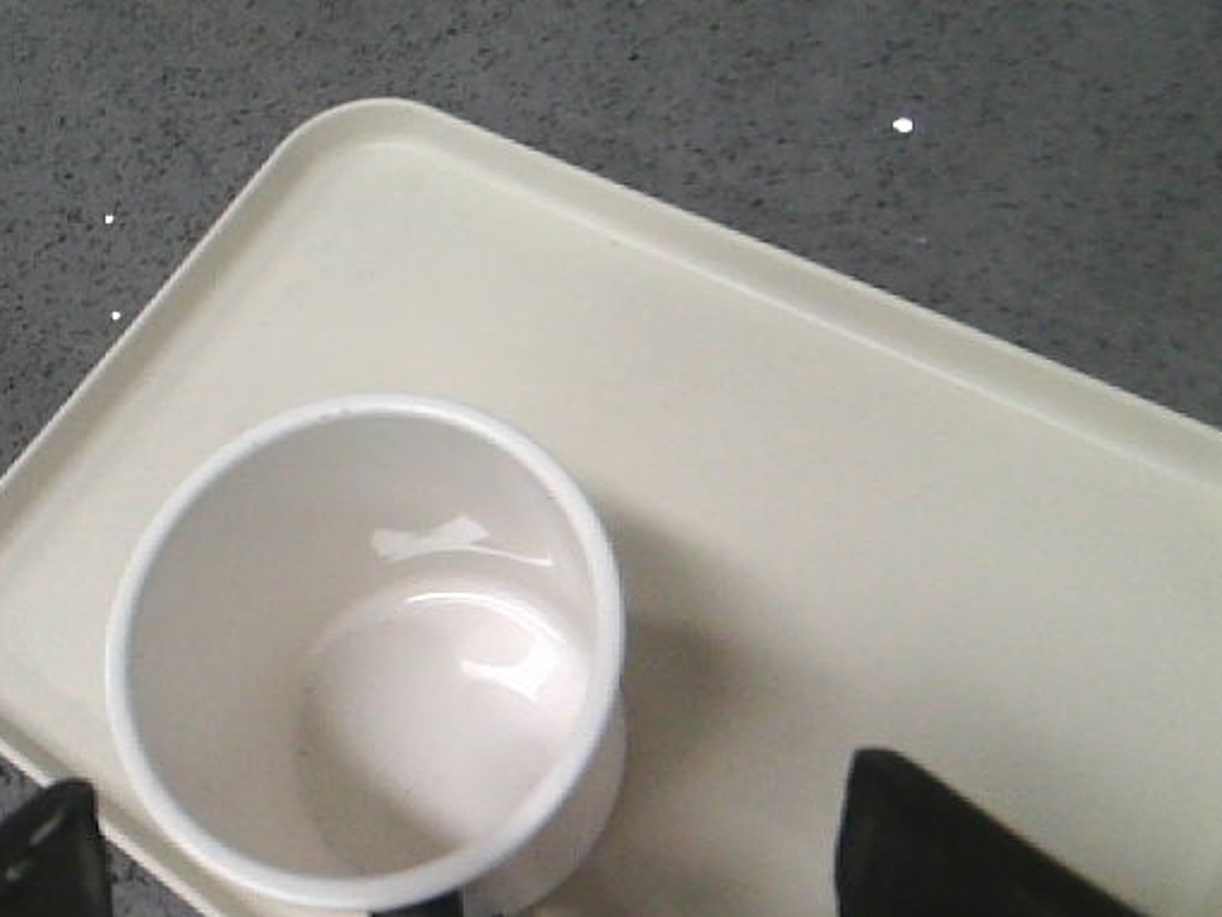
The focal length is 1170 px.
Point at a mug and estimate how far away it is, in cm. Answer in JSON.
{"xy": [366, 632], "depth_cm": 29.4}
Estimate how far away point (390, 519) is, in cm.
26.3
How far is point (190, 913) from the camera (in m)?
0.278
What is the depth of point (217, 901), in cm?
27.5
